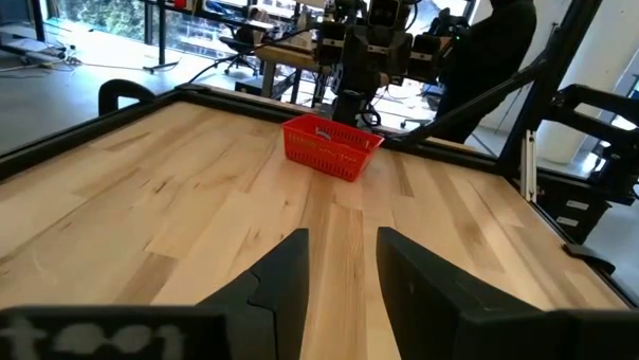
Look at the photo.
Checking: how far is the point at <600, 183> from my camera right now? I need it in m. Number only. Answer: 0.729
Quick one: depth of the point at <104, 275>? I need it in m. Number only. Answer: 0.279
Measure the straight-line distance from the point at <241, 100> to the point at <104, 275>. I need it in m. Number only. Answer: 0.567
